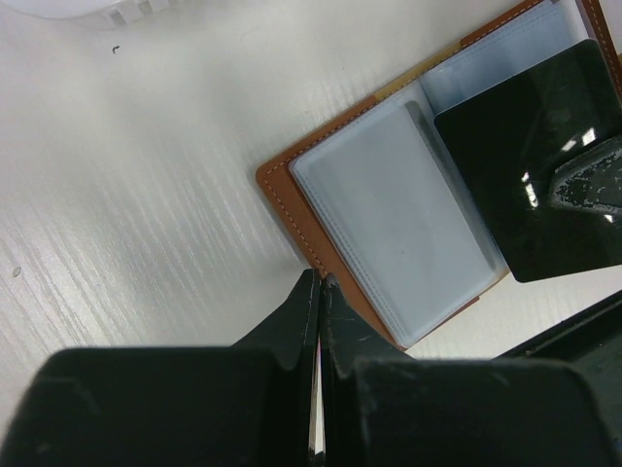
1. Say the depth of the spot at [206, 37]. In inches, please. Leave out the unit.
5.4
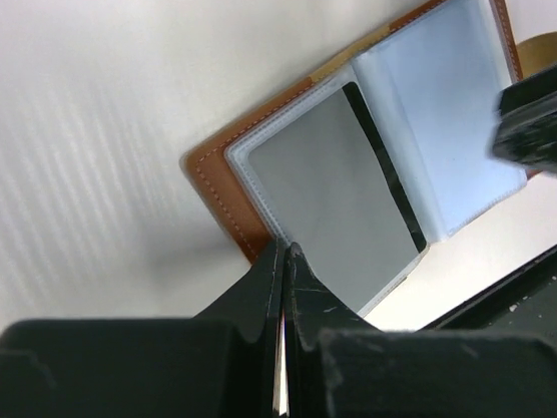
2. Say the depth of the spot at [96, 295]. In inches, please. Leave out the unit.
5.0
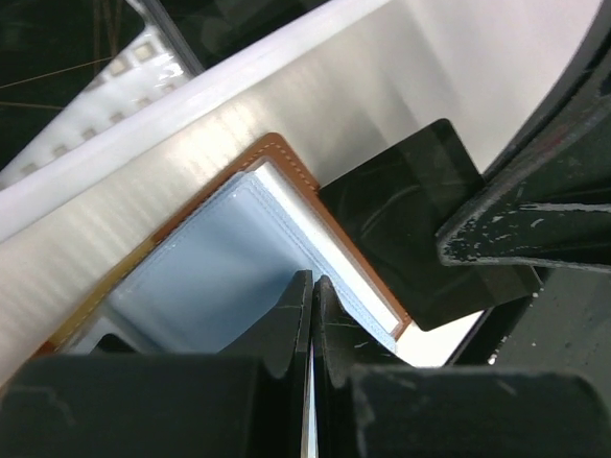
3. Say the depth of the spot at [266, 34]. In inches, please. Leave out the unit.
5.5
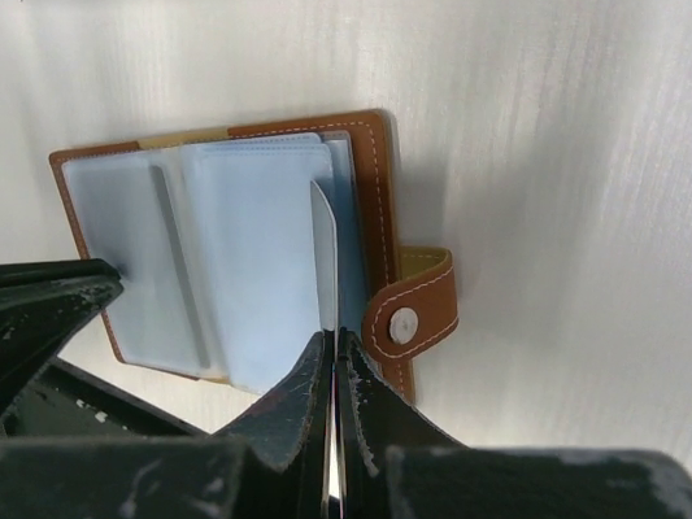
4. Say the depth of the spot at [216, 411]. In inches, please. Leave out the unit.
9.2
